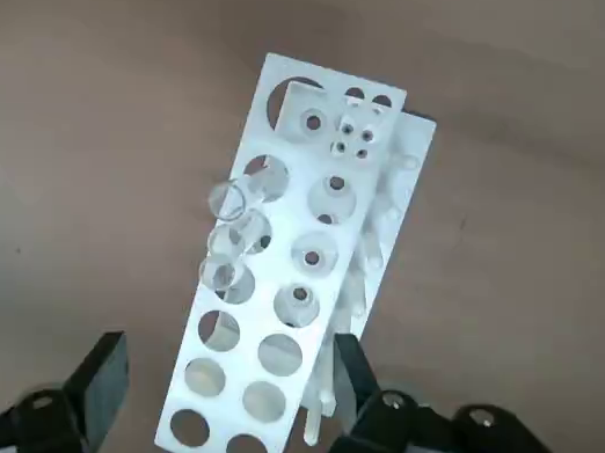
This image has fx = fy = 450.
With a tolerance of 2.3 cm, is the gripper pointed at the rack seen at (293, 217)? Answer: No
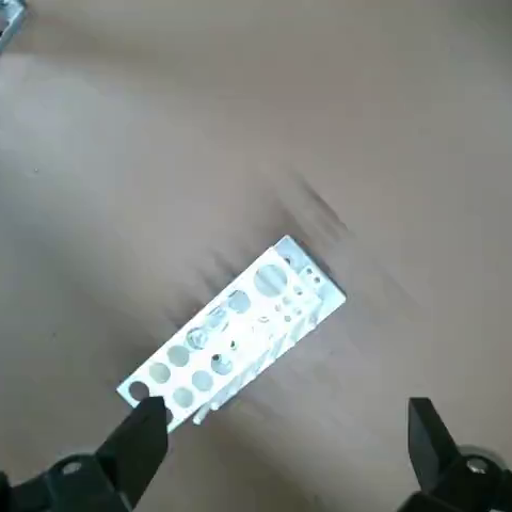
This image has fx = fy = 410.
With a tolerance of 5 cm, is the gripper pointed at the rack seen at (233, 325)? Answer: No
